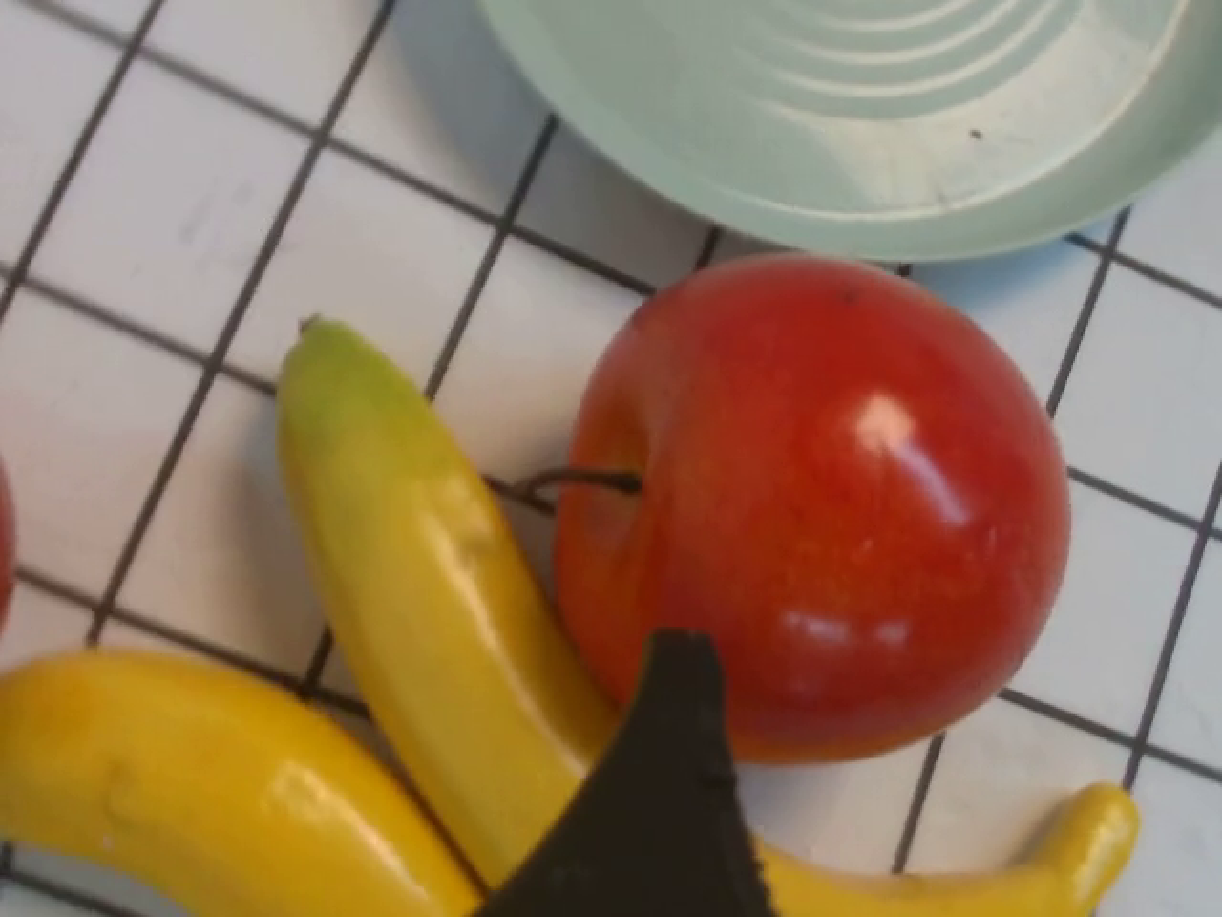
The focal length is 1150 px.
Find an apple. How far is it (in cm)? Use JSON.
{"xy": [850, 507], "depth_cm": 16.3}
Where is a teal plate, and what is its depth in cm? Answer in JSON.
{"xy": [860, 128], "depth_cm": 24.7}
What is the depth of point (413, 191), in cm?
23.9
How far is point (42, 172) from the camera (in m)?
0.233
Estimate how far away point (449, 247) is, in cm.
23.8
